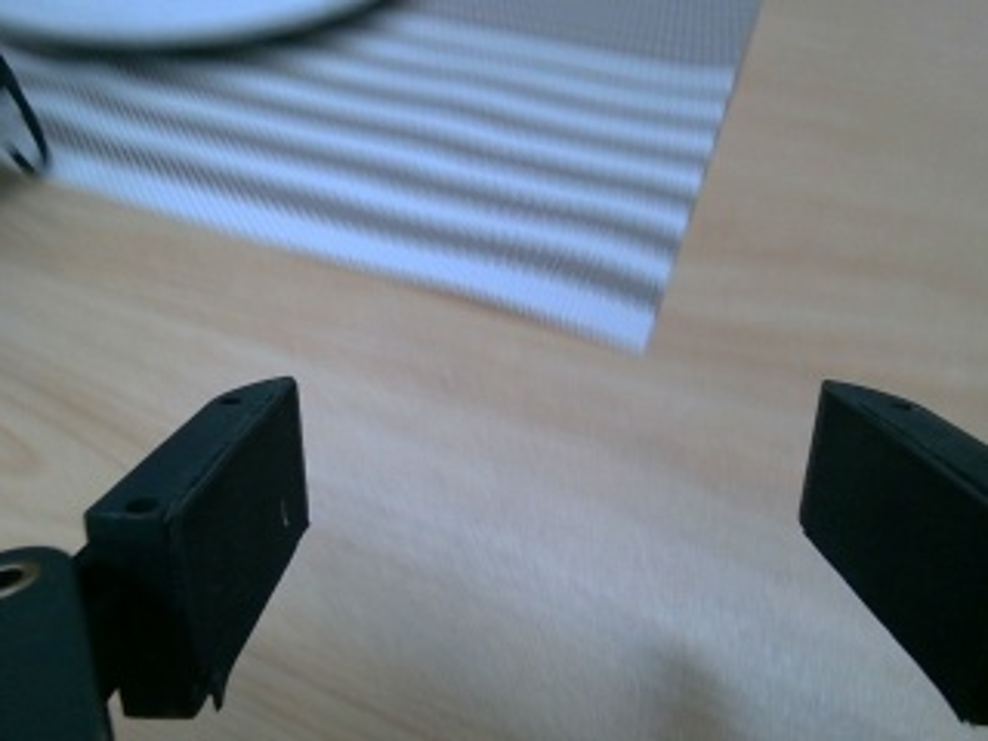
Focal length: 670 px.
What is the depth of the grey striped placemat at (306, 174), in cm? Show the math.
Actual size: about 20.7 cm
Endpoints: (57, 174), (702, 174)
Size in pixels = 702 - 57 = 645 px
Depth = focal length * actual size / size in pixels = 670 * 20.7 / 645 = 21.5 cm
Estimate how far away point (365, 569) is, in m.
0.131
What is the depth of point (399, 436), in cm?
15.1
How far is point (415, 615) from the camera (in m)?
0.126
